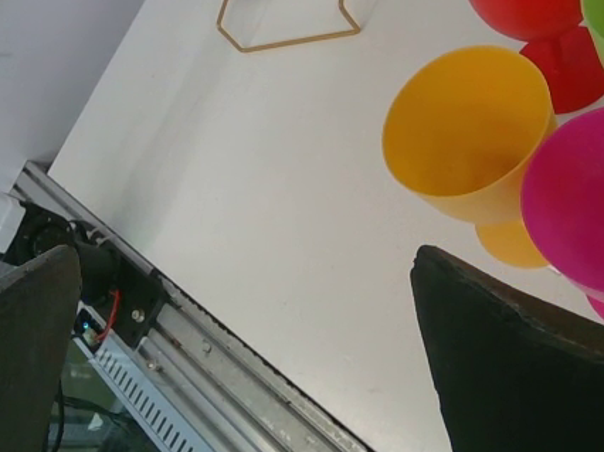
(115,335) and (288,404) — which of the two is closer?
(288,404)

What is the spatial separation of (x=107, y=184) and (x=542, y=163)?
1.856 ft

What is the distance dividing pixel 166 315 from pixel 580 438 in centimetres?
52.8

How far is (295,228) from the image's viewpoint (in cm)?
51.9

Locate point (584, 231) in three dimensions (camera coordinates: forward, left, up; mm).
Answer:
(305, -148, -2)

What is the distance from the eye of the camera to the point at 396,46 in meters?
0.521

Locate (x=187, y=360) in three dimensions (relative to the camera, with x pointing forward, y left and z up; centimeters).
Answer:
(54.0, 11.2, -13.1)

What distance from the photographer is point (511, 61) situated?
283mm

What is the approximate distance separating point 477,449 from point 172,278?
0.500m

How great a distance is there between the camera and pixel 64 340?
0.436 feet

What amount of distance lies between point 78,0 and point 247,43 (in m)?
0.323

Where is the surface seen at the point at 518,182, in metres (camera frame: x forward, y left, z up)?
(0.268, -0.101, 0.021)

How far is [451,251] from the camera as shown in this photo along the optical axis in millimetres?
438

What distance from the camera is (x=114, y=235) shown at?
25.83 inches

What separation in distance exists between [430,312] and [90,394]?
80.0 cm

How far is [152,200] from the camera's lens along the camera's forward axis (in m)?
0.638

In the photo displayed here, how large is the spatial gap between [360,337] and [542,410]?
371 millimetres

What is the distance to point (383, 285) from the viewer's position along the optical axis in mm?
458

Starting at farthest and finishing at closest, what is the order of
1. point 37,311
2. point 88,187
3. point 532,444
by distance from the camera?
point 88,187 → point 37,311 → point 532,444

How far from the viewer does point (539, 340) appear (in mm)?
90

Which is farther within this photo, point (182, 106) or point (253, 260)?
point (182, 106)

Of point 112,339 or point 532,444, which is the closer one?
point 532,444

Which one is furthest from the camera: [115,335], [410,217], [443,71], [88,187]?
[88,187]
